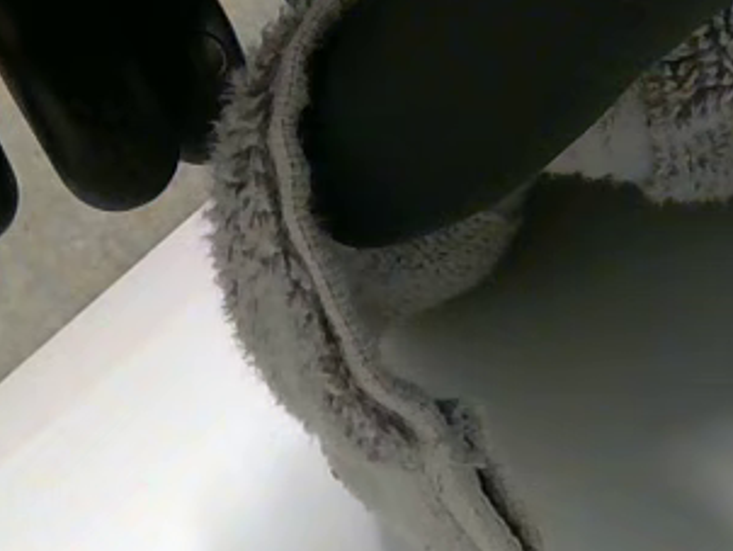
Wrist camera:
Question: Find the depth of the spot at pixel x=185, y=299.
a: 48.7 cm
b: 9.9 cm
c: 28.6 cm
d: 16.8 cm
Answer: a: 48.7 cm

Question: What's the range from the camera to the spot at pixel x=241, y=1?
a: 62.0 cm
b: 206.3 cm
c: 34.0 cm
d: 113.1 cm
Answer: a: 62.0 cm

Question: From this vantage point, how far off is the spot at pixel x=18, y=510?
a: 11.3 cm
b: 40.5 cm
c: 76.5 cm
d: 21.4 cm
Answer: b: 40.5 cm

